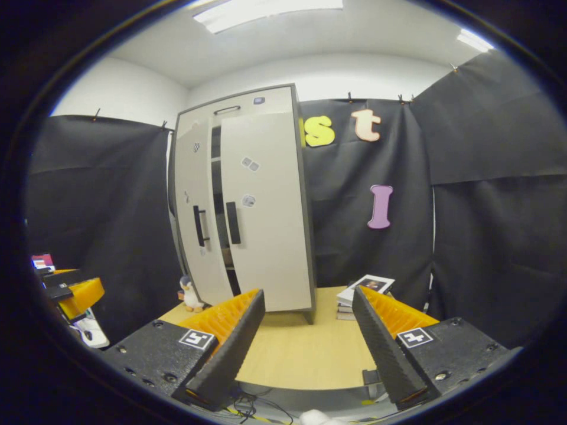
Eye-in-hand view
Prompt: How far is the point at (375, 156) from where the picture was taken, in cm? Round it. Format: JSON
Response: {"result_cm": 108}

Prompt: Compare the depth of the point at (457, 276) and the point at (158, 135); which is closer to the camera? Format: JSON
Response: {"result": "point at (457, 276)"}

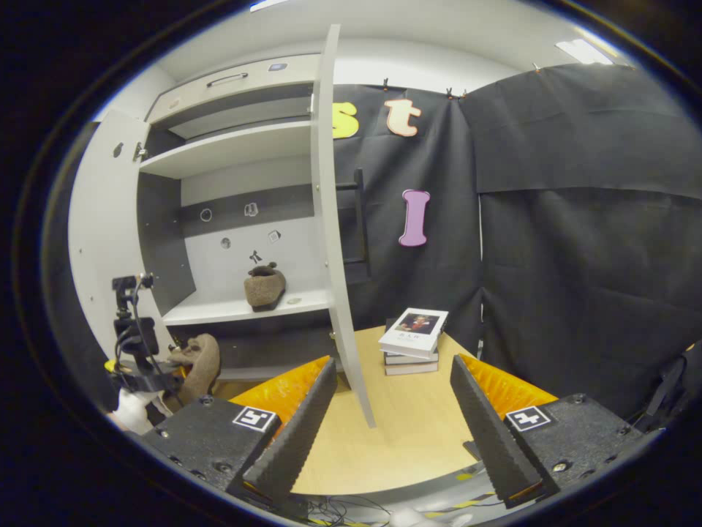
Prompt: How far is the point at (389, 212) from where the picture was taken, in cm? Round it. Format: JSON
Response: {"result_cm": 106}

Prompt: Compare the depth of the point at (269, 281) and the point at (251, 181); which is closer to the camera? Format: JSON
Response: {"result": "point at (269, 281)"}

